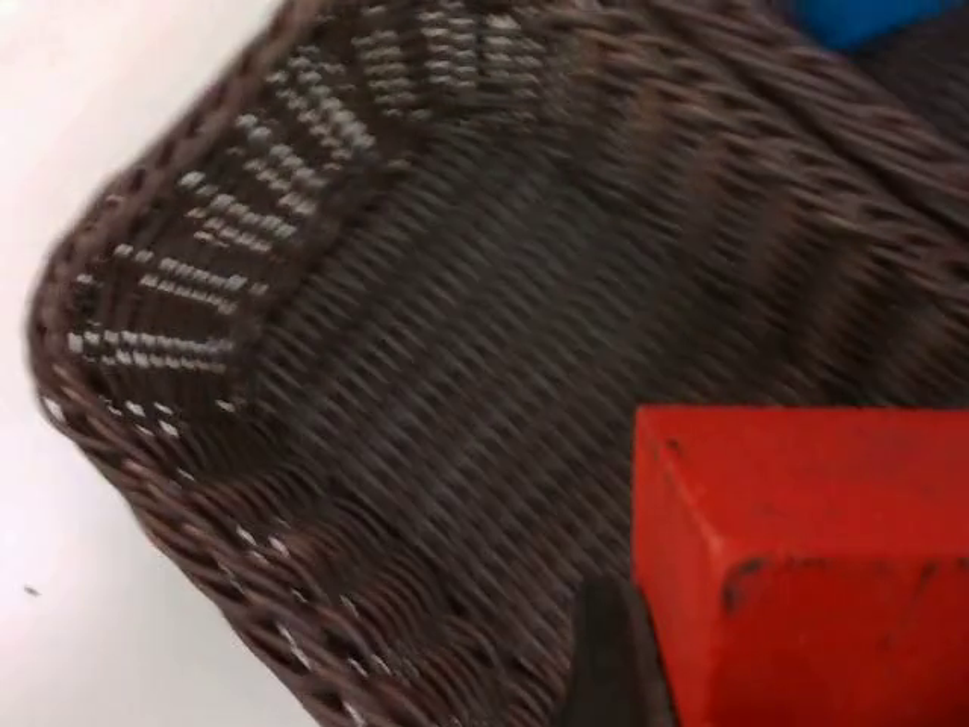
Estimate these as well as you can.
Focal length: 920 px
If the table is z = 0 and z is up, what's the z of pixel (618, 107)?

Its height is 3.1 cm.

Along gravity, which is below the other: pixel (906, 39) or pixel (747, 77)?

Pixel (906, 39) is lower.

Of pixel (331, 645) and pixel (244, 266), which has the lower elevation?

Pixel (244, 266) is lower.

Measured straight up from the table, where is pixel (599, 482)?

Its height is 0.0 cm.

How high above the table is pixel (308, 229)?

It's 1.7 cm up.

